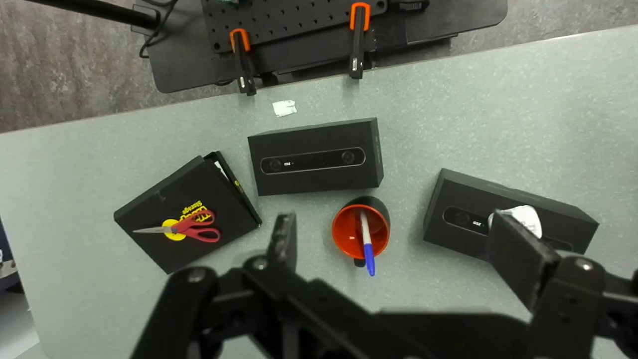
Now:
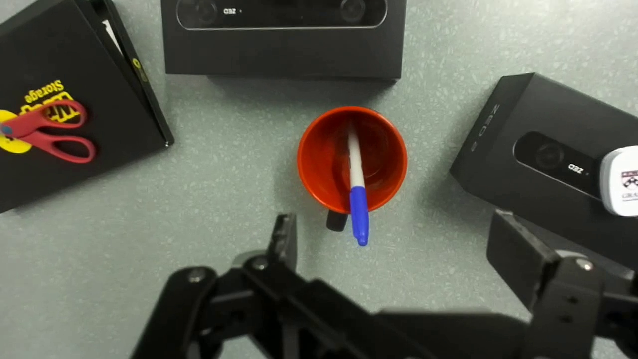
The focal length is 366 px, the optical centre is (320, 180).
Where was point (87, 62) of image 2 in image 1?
[214, 189]
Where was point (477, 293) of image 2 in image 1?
[457, 294]
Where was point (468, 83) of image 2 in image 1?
[424, 173]
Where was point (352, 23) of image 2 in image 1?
[349, 163]
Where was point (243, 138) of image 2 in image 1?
[301, 216]
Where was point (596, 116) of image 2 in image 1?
[478, 197]
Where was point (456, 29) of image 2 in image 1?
[411, 145]
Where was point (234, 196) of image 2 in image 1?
[300, 249]
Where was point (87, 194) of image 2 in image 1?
[214, 257]
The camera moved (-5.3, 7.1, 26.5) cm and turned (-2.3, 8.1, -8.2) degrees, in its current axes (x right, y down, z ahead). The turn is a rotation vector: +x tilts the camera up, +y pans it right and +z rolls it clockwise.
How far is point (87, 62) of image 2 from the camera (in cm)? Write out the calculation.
Same point in image 1: (214, 189)
Lens distortion: small
Without the rotation = (214, 189) rotated by (2.3, -8.1, 8.2) degrees = (156, 155)
Parallax in y = 155 - 62 = 93 px
Pixels from centre = 155 - 180 = -25 px
Depth = (focal length * move down - pixels from centre * move ahead) / parallax = (366 * 7.1 - (-25) * 26.5) / 93 = (2598.6 - (-662.5)) / 93 = 3261.1 / 93 = 35.1 cm
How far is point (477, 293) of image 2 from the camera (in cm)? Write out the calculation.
Same point in image 1: (457, 294)
Lens distortion: small
Without the rotation = (457, 294) rotated by (2.3, -8.1, 8.2) degrees = (384, 288)
Parallax in x = 384 - 477 = -93 px
Pixels from centre = 384 - 320 = 64 px
Depth = (focal length * move right - pixels from centre * move ahead) / parallax = (366 * (-5.3) - 64 * 26.5) / (-93) = (-1939.8 - 1696) / (-93) = -3635.8 / (-93) = 39.1 cm
